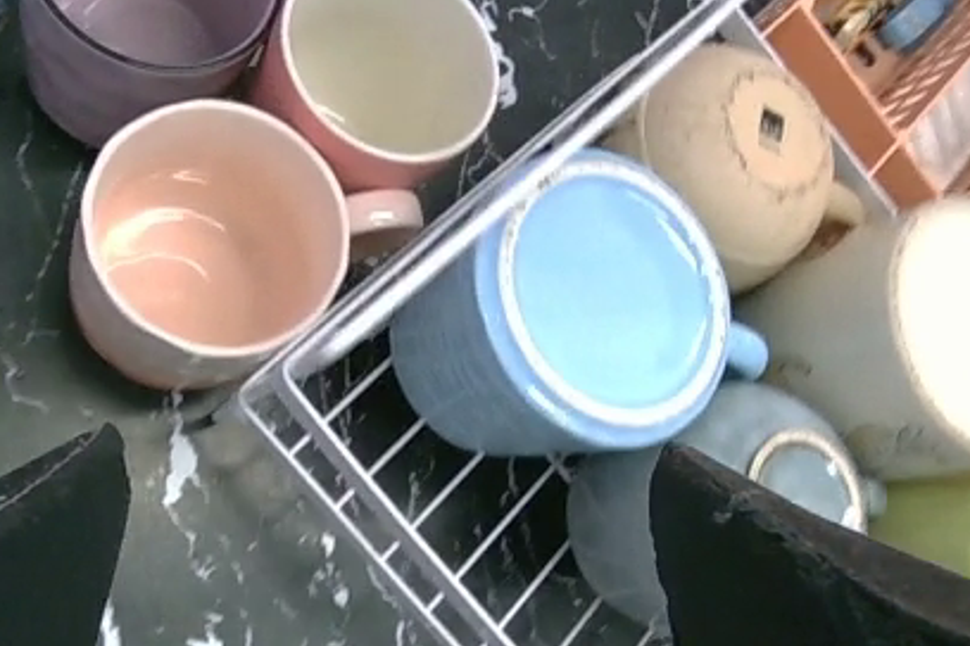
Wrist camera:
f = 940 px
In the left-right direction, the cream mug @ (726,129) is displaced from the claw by 0.120 m to the right.
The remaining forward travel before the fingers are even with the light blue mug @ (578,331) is 0.111 m.
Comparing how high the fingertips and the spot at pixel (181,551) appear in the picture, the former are higher.
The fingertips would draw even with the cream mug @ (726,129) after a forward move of 0.193 m.
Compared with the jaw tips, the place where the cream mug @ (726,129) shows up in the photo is higher.
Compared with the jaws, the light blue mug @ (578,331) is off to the right.
